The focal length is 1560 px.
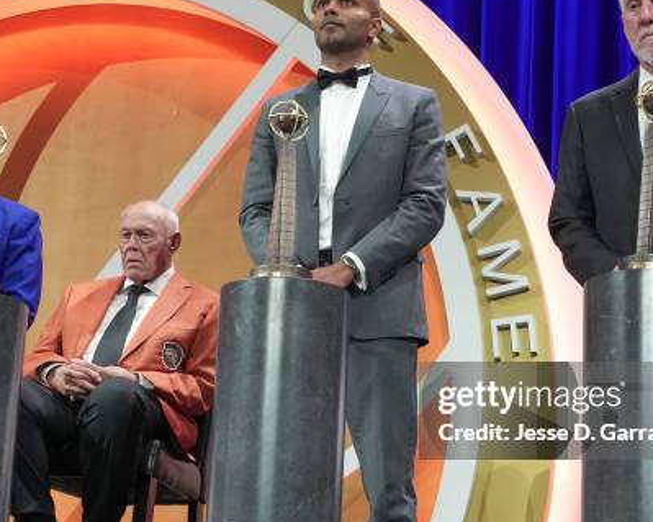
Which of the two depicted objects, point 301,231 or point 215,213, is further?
point 215,213

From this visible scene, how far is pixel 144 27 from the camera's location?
5.18 m

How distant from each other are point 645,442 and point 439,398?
36 cm

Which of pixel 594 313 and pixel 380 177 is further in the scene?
pixel 380 177

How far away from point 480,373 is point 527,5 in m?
2.44

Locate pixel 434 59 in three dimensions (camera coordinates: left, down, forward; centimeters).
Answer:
(-32, -60, 463)

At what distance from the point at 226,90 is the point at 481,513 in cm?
164

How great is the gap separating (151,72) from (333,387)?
2.90 meters

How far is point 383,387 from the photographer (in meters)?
3.04

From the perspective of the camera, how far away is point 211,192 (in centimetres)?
497

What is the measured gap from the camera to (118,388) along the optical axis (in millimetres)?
3469

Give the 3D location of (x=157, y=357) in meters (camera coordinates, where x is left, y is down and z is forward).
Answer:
(0.40, 0.23, 3.72)

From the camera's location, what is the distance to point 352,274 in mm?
3021

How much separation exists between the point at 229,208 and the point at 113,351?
124 centimetres

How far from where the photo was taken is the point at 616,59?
15.1 ft

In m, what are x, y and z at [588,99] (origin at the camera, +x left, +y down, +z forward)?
(-0.53, -0.33, 3.19)

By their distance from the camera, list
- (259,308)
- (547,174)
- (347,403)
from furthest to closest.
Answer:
(547,174), (347,403), (259,308)

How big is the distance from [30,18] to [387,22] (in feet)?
4.29

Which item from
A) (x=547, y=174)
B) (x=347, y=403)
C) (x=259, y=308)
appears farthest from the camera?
(x=547, y=174)

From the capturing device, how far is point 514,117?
4554mm

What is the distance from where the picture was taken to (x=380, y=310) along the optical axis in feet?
10.1

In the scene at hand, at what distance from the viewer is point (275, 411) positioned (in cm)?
237
